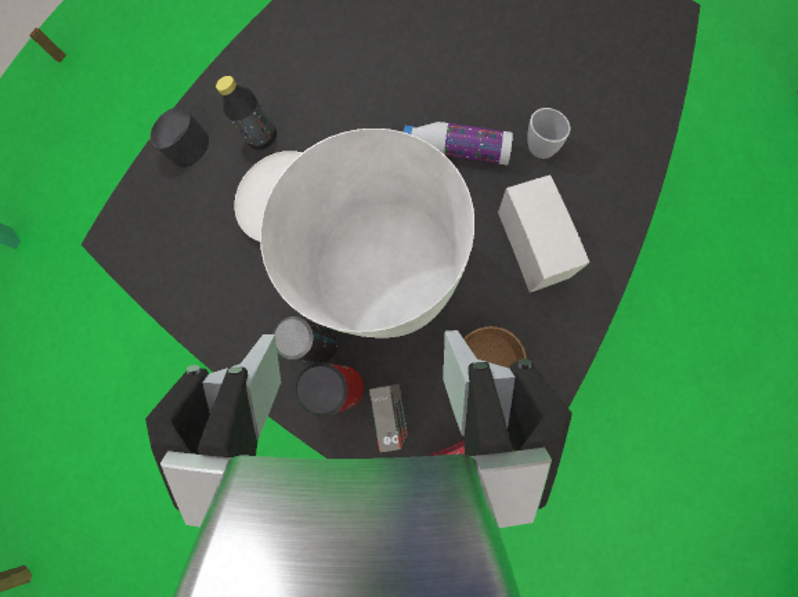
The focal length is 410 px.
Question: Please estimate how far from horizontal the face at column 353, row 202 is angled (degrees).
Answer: 85

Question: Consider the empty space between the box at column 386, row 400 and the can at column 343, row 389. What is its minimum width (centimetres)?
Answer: 2.7

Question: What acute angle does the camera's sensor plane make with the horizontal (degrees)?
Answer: 12

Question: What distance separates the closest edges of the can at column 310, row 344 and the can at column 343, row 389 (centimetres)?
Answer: 1.2

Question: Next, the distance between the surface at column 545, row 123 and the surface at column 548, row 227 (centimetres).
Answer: 22.2

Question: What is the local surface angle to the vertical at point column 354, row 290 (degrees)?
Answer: 90

